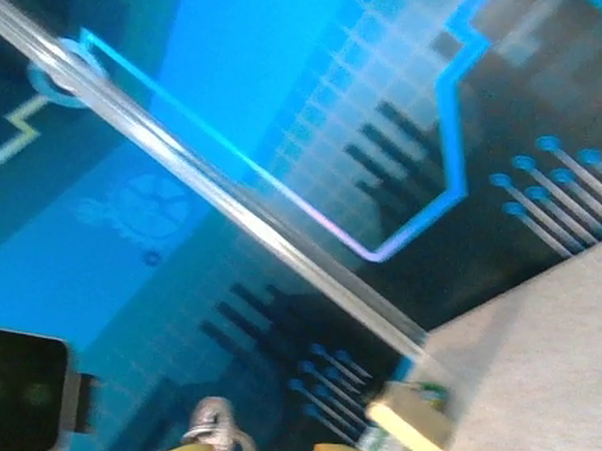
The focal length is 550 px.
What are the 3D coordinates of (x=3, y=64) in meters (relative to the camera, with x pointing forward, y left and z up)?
(0.891, 0.496, 0.269)

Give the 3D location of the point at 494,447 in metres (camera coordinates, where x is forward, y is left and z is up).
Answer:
(0.527, -0.187, -0.216)

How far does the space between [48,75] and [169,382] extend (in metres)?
0.56

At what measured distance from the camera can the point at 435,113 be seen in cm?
67.5

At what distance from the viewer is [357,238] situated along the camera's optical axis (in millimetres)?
878

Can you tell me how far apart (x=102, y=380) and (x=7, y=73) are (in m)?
0.54

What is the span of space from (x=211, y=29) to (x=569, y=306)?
566 mm

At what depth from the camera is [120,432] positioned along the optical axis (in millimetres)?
692

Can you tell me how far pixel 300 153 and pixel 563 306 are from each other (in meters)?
0.41

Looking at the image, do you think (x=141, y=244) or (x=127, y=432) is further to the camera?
(x=141, y=244)

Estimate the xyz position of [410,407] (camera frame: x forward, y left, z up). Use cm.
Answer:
(60.1, -12.1, -20.2)

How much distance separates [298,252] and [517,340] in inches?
15.15

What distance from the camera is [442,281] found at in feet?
2.77

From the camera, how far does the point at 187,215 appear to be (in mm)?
898

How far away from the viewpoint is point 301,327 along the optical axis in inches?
34.74

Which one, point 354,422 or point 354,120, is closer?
point 354,120

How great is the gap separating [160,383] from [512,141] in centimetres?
54.9

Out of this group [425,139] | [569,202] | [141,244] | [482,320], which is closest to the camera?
[569,202]

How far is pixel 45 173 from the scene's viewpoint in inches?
32.61

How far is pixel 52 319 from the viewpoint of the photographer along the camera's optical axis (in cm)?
72.6

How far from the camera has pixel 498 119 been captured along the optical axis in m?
0.64

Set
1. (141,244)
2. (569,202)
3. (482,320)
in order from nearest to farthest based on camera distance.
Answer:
1. (569,202)
2. (482,320)
3. (141,244)
